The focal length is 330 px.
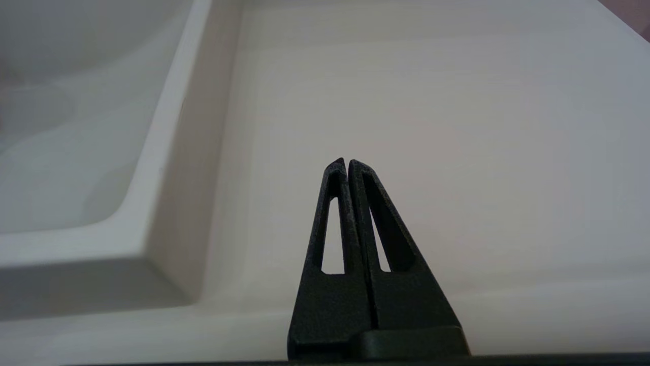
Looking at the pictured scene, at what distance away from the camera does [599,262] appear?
0.640 feet

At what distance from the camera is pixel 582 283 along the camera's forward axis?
0.19m

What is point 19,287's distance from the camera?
167 mm

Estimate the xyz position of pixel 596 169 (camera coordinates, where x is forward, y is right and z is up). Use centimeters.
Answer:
(23.4, 19.5, 1.1)

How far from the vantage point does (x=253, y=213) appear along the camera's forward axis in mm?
231

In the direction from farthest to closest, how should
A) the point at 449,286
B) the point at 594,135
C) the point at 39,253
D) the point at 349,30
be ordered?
1. the point at 349,30
2. the point at 594,135
3. the point at 449,286
4. the point at 39,253

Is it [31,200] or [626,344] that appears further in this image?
[31,200]

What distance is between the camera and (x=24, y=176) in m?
0.29

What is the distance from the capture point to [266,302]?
0.20m

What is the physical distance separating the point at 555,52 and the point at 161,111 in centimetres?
34.9

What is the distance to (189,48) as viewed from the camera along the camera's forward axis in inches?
9.30

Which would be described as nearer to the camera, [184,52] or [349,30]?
[184,52]

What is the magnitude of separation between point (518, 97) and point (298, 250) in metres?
0.23

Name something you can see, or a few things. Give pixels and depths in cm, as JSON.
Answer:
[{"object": "counter", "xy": [431, 102], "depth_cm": 28.1}]

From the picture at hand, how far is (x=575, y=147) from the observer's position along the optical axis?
24.6cm

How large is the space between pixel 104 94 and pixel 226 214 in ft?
0.79

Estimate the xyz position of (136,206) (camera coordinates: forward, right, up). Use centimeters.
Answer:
(16.3, -9.6, -1.1)

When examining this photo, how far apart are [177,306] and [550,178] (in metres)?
0.27
